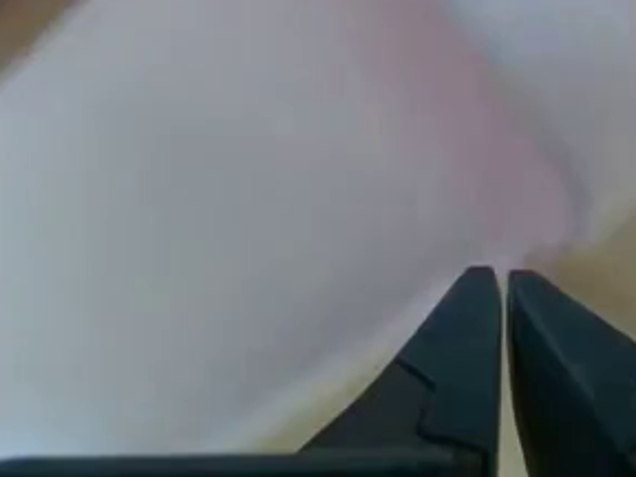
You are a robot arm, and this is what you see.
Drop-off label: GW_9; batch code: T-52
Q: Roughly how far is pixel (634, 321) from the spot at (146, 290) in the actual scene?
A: Around 4.1 inches.
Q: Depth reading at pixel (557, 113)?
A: Around 5.5 inches.
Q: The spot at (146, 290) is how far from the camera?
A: Around 6.4 inches.
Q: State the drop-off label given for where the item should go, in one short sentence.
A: The drop-off label is GW_9.
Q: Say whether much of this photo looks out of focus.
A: Yes, it does.
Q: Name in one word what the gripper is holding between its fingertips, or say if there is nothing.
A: Nothing
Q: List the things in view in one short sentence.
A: There is a large pale white and pink object, a tan surface, and the dark fingers of a gripper.
